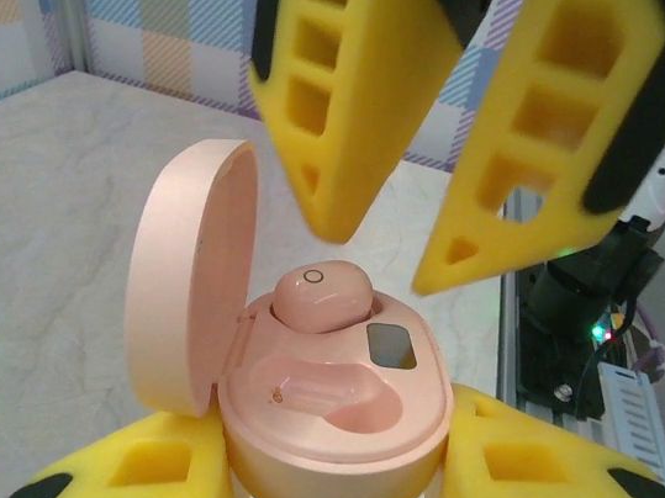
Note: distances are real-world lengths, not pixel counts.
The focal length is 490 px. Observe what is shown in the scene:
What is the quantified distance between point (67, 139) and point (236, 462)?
0.654m

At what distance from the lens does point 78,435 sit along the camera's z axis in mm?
324

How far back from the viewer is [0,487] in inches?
11.57

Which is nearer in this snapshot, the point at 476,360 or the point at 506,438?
the point at 506,438

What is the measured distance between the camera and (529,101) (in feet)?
0.234

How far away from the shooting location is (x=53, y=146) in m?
0.598

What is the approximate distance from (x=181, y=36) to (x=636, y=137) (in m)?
0.814

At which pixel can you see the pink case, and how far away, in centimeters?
[352, 450], 6.5 centimeters

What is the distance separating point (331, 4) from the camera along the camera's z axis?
8.4 centimetres

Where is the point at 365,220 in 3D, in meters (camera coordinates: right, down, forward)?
(0.039, -0.034, 0.569)

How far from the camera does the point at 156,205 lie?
0.061 meters

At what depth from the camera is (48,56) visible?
0.773m

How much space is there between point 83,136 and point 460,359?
0.541 metres

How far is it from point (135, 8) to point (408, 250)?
0.594 metres

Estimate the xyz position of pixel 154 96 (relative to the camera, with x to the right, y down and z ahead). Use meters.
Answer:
(-0.278, -0.239, 0.750)

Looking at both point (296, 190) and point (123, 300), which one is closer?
point (296, 190)

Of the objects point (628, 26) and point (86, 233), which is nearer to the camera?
point (628, 26)

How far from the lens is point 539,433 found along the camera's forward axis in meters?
0.069
